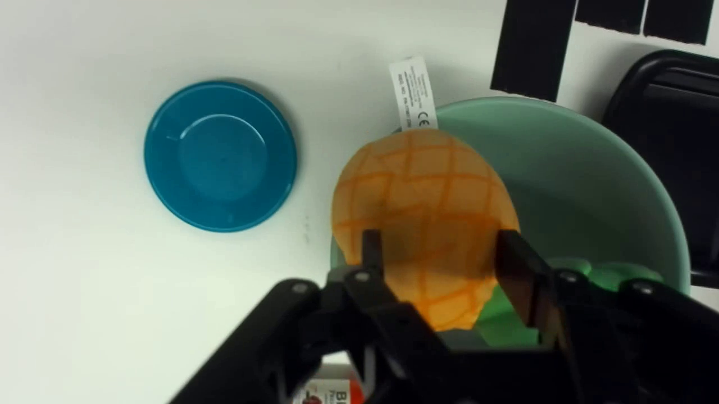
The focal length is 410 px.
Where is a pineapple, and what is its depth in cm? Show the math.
Position in the image: (427, 185)
Edge pixels: (353, 156), (494, 264)
Span in pixels = √((494 − 353)² + (264 − 156)²) = 178 px
Actual span ≈ 7.6 cm
Depth = focal length × actual span / span in pixels = 410 × 7.6 / 178 = 17.5 cm
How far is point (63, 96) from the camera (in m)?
0.267
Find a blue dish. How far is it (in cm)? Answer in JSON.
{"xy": [222, 157], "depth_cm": 26.9}
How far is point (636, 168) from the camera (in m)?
0.219
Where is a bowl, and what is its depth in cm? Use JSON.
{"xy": [584, 196], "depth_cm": 25.0}
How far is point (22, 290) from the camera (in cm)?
27.9
